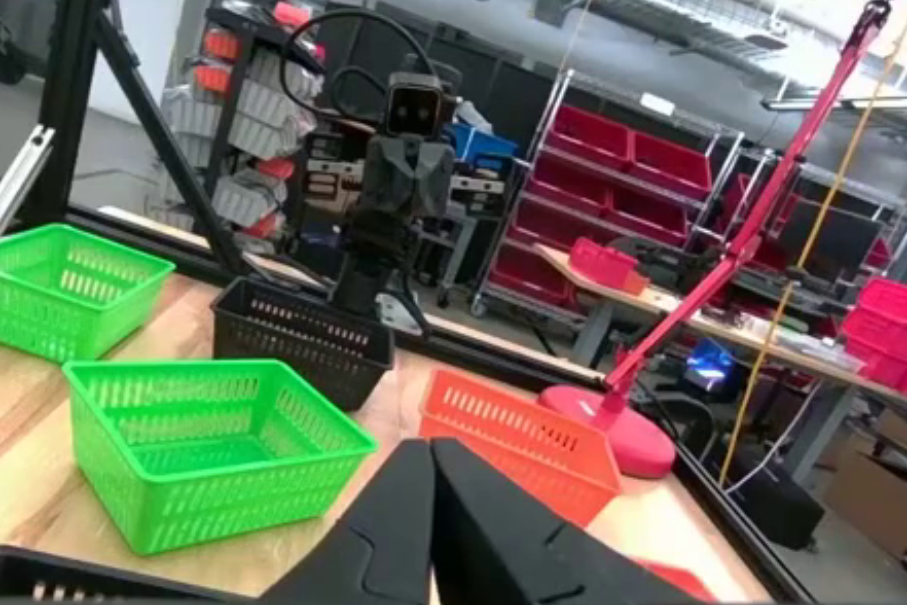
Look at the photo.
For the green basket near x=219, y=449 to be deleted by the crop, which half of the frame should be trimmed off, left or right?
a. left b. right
a
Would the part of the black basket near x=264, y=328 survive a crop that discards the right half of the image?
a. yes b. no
a
